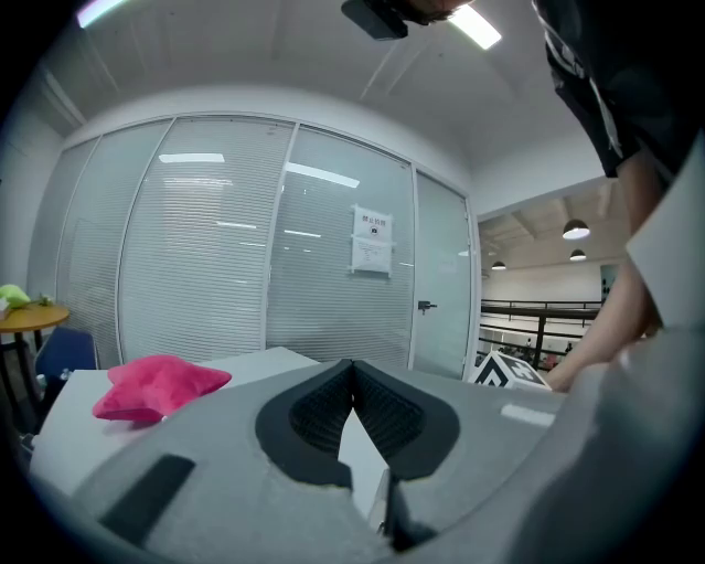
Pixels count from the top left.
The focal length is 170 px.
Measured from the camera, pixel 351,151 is 118.1 cm away.
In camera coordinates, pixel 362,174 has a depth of 121.0 cm.
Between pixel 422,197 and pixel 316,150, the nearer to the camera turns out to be pixel 316,150.
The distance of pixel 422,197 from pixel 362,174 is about 65.4 cm.
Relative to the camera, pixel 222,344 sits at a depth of 82.4 cm.
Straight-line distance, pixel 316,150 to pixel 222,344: 149.8 cm.
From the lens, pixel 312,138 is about 106.0 cm away.
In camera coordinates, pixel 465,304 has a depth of 168.3 cm.
